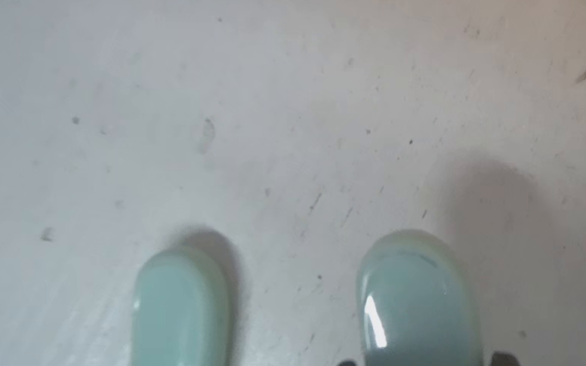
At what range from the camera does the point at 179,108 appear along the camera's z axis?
0.460 feet

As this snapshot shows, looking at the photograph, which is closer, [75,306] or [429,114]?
[429,114]

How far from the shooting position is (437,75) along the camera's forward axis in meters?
0.123

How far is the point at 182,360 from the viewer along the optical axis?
5.28 inches

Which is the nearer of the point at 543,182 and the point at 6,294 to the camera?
the point at 543,182

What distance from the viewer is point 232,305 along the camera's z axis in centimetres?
13.5

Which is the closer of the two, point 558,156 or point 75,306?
point 558,156

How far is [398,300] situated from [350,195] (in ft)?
0.148

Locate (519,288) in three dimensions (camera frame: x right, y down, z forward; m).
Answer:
(0.055, 0.023, 0.119)

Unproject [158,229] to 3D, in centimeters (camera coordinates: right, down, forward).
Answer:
(-3.2, 1.0, 14.1)

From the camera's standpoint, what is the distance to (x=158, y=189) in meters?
0.141

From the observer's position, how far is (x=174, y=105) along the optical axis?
140 mm

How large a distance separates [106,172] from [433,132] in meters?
0.086

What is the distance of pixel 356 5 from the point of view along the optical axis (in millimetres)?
129

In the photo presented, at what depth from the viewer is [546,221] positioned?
0.117 meters

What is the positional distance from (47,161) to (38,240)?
1.9 centimetres

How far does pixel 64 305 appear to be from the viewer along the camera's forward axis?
0.146m

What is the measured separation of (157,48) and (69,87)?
1.02 inches

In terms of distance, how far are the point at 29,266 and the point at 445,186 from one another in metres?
0.108

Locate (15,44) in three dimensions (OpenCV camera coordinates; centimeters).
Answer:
(-7.5, -3.7, 15.2)

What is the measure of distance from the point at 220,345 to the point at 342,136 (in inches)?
2.17
